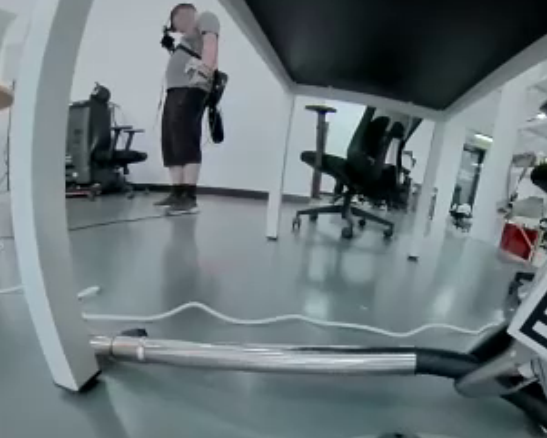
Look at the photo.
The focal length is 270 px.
The photo places the spot at pixel (182, 295) at a depth of 712 mm.
The camera sees the spot at pixel (500, 226) at a depth of 2135 mm.
The range from the camera to the spot at pixel (286, 298) is 696 mm.
The camera is separated from the spot at pixel (475, 51) by 599 mm.
Measured from the camera, the farther of the spot at pixel (367, 404) and the spot at pixel (537, 148) is the spot at pixel (537, 148).
The vector from the spot at pixel (500, 226) to the spot at pixel (286, 298) has a length of 2600 mm.
The 3D distance between the spot at pixel (367, 404) and the spot at pixel (537, 148) comes to 3170 mm.
The camera is separated from the spot at pixel (482, 395) by 180 mm.
